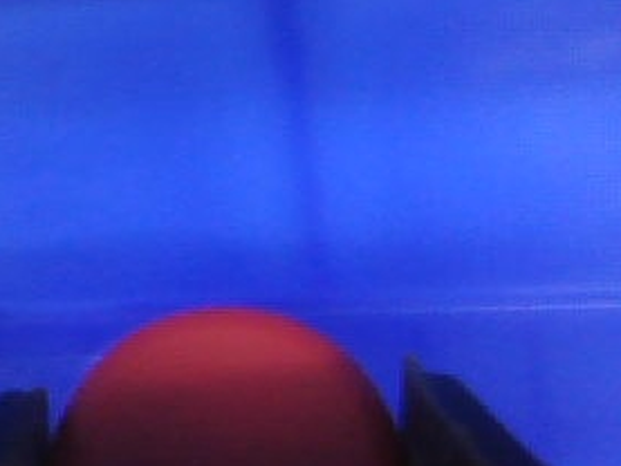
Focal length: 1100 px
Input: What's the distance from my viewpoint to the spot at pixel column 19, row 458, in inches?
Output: 3.8 inches.
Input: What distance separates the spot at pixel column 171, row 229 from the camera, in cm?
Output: 18.6 centimetres.
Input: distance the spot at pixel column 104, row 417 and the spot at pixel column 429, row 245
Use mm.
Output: 100 millimetres.
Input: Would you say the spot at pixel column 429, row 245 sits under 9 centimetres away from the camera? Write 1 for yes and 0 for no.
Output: 0
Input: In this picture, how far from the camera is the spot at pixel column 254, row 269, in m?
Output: 0.207 metres.
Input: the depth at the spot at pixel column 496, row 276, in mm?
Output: 217 millimetres.
